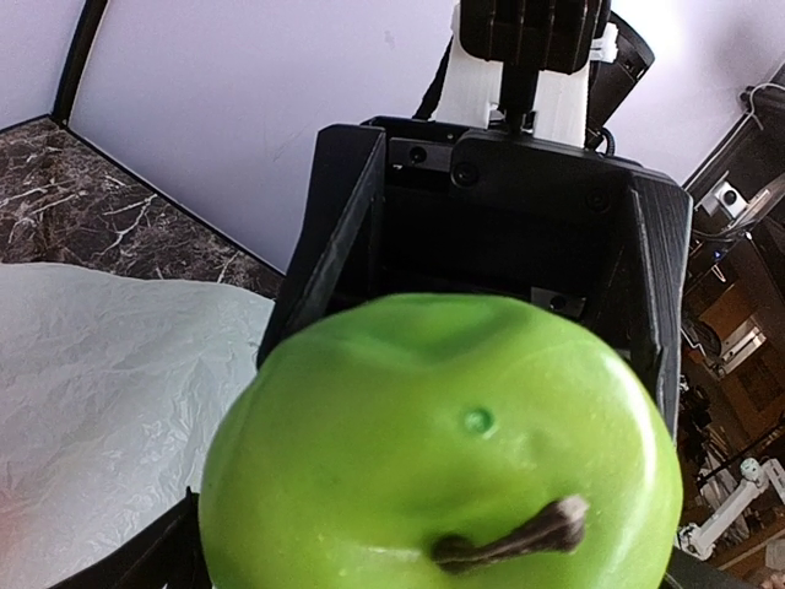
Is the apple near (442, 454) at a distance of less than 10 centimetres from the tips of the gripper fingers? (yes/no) yes
